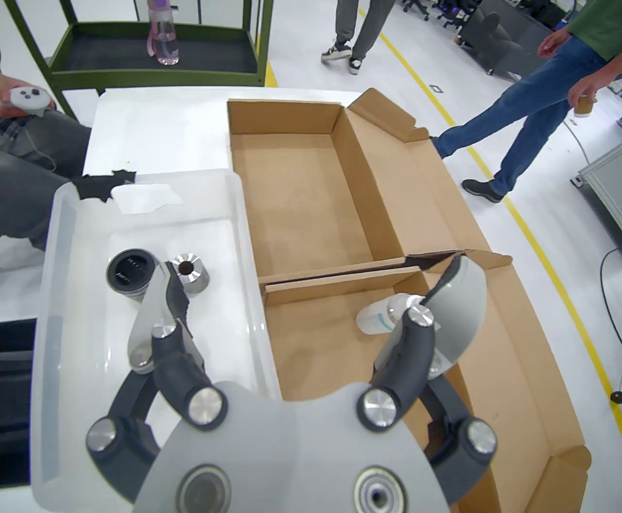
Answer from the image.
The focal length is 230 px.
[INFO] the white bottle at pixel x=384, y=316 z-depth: 26.1 cm
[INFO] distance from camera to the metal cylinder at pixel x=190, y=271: 28.6 cm
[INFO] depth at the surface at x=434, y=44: 246.5 cm
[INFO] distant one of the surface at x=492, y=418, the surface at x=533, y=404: the surface at x=533, y=404
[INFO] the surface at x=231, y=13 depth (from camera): 141.3 cm
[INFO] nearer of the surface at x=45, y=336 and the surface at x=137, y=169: the surface at x=45, y=336
